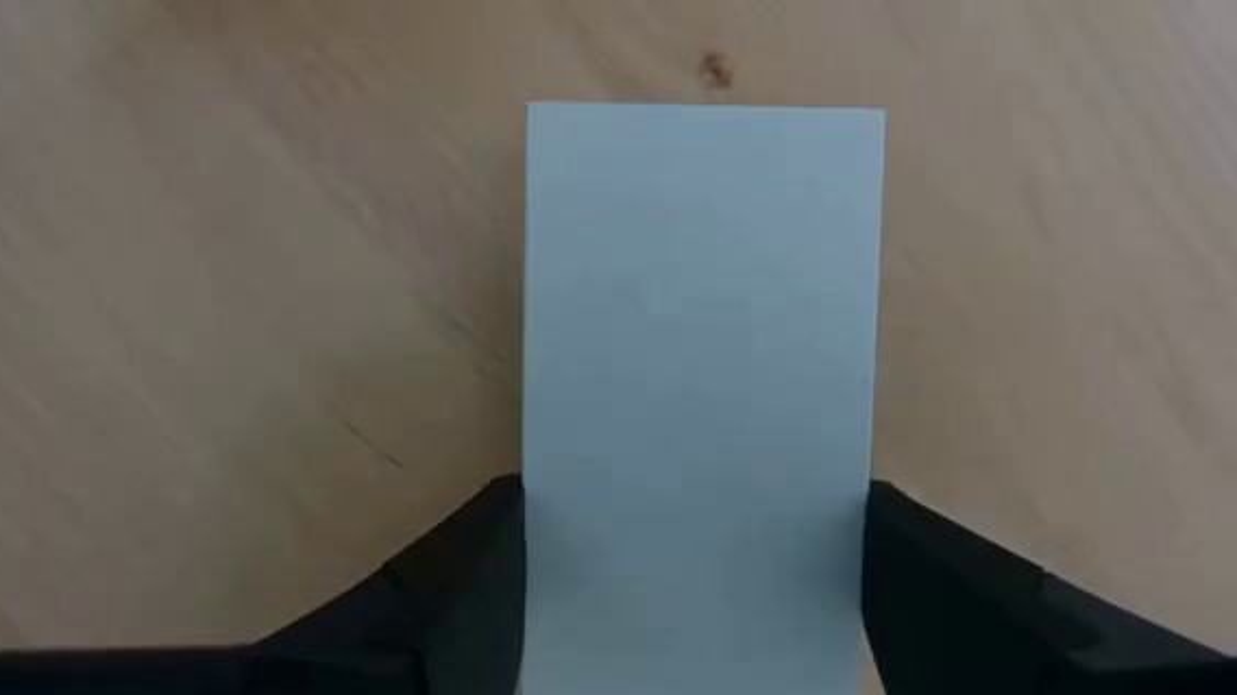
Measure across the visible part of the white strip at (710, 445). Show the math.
Actual size ~ 4.8 cm
Edge pixels: (525, 443), (867, 448)
Size in pixels = sqrt((867 - 525)**2 + (448 - 443)**2) = 342 px
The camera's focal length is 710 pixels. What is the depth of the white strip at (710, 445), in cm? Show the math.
Depth = focal length * actual size / size in pixels = 710 * 4.8 / 342 = 10.0 cm
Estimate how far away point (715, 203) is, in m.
0.097
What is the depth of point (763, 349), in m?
0.098
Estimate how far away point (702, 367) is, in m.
0.098
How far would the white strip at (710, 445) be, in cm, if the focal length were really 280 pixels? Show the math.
Depth = focal length * actual size / size in pixels = 280 * 4.8 / 342 = 3.9 cm
